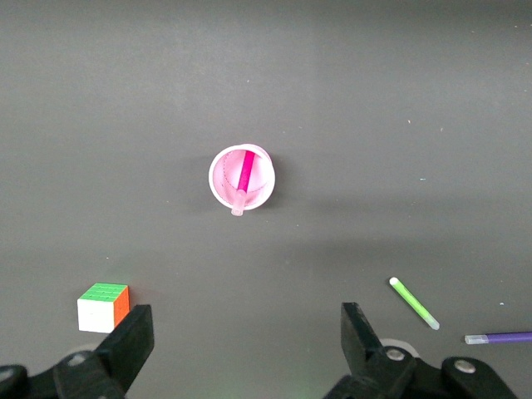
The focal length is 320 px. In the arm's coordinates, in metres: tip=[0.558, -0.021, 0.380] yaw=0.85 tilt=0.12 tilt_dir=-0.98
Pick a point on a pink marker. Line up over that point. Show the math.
Pink marker: pixel (246, 169)
Going straight down, the gripper lands at: (269, 192)
Gap right in the picture: about -0.033 m
Gap up in the picture: about 0.044 m
Picture right, in the arm's axes = (cos(yaw), sin(yaw)) = (cos(0.85), sin(0.85)) = (0.660, 0.751)
Picture up, in the arm's axes = (-sin(yaw), cos(yaw)) = (-0.751, 0.660)
Move = gap right * picture right + gap up * picture up = -0.033 * (0.660, 0.751) + 0.044 * (-0.751, 0.660) = (-0.055, 0.004) m
Target = tip + move = (0.558, -0.021) + (-0.055, 0.004) = (0.503, -0.017) m
Distance to move = sqrt((-0.055)^2 + 0.004^2) = 0.055 m
Lined up before moving (within 0.02 m)? 0.055 >= 0.02, so no
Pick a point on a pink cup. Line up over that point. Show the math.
Pink cup: pixel (222, 178)
Going straight down, the gripper lands at: (269, 192)
Gap right in the picture: about -0.072 m
Gap up in the picture: about 0.030 m
Picture right, in the arm's axes = (cos(yaw), sin(yaw)) = (cos(0.85), sin(0.85)) = (0.660, 0.751)
Picture up, in the arm's axes = (-sin(yaw), cos(yaw)) = (-0.751, 0.660)
Move = gap right * picture right + gap up * picture up = -0.072 * (0.660, 0.751) + 0.030 * (-0.751, 0.660) = (-0.070, -0.034) m
Target = tip + move = (0.558, -0.021) + (-0.070, -0.034) = (0.488, -0.055) m
Distance to move = sqrt((-0.070)^2 + (-0.034)^2) = 0.078 m
Lined up before moving (within 0.02 m)? 0.078 >= 0.02, so no
